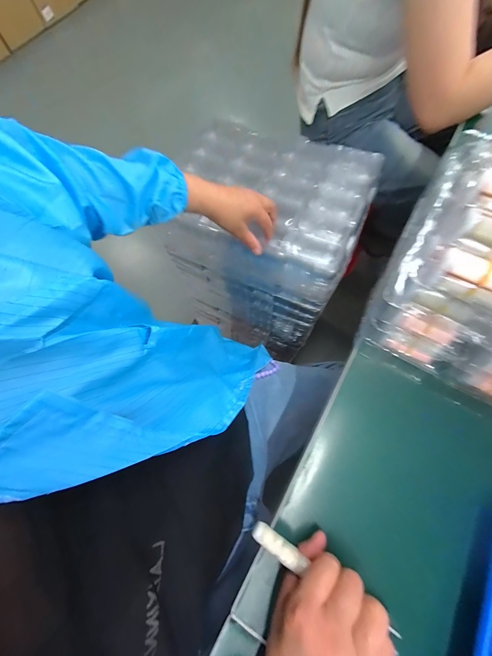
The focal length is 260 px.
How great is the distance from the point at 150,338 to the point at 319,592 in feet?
0.840

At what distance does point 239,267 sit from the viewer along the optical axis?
1.814ft

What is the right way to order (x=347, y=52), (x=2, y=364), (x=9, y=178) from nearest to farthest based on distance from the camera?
(x=2, y=364)
(x=9, y=178)
(x=347, y=52)

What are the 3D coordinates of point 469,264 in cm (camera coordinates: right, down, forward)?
(18.9, -5.3, 22.2)

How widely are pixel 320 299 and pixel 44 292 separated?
478 millimetres

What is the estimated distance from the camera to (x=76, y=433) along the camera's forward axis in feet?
0.466

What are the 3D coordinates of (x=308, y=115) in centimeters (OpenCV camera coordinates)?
(16.2, -55.1, 67.9)

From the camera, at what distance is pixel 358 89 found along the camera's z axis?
0.623 metres

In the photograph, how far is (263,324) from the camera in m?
0.795

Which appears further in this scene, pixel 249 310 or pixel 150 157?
pixel 249 310

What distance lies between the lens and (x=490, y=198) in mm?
253

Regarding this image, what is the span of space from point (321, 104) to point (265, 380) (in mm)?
690

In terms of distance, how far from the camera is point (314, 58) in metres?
0.588

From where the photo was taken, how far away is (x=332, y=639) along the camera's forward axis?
0.201 metres

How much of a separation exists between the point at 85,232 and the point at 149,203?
11.9cm

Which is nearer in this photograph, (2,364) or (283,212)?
(2,364)

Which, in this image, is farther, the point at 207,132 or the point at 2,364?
the point at 207,132

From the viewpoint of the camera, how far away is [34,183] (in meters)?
0.237

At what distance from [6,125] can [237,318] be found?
663 mm

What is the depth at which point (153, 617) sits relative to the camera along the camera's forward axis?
17.4 centimetres

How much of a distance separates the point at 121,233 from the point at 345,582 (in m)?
0.457

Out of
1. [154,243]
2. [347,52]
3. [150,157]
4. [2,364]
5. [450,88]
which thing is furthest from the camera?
[154,243]

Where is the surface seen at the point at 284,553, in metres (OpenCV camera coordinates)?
(0.037, 0.213, 0.248)
